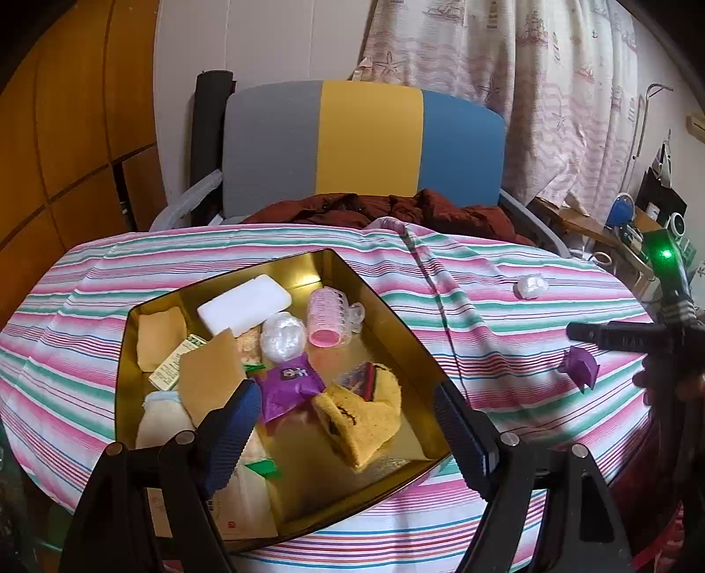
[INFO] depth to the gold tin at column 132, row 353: 226 millimetres
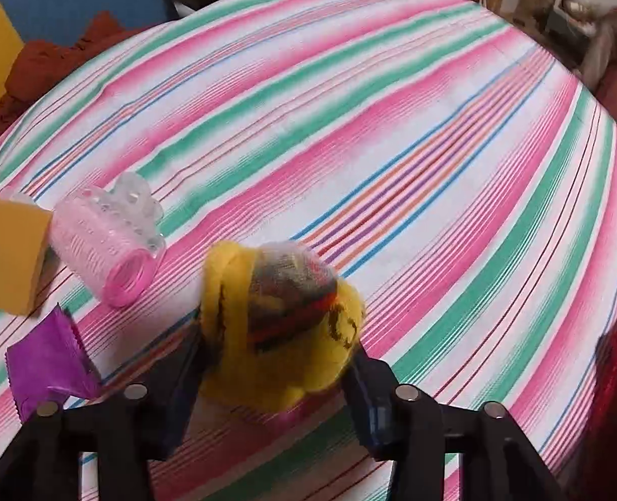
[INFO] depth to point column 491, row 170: 168 millimetres
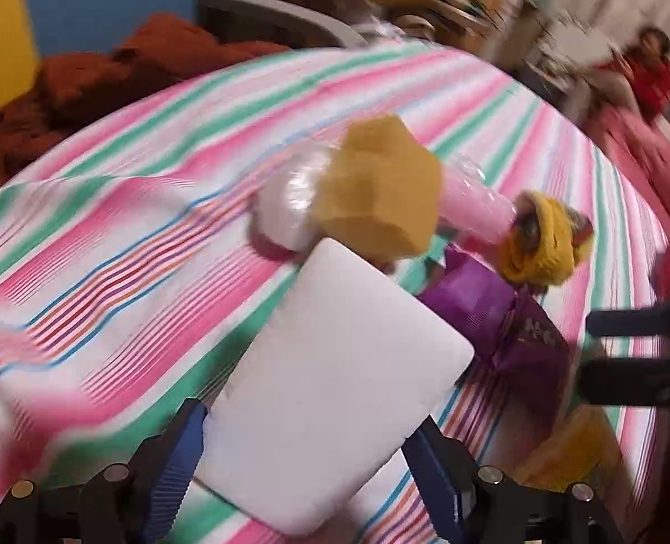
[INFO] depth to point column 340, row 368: 104 millimetres
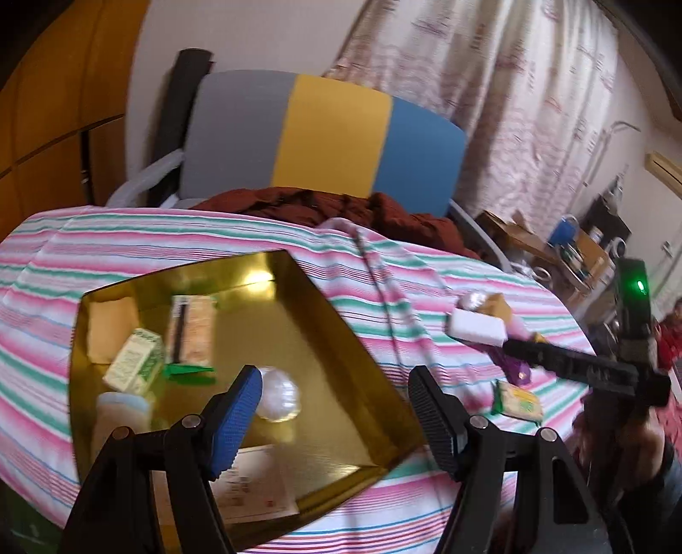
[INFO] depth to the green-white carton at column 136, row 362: 186 millimetres
